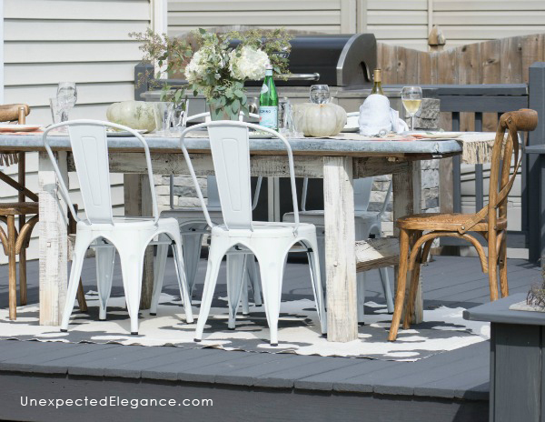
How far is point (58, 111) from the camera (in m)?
10.570
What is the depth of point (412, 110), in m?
10.054
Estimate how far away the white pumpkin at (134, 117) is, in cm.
1038.3
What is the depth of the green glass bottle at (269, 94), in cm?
1005.4
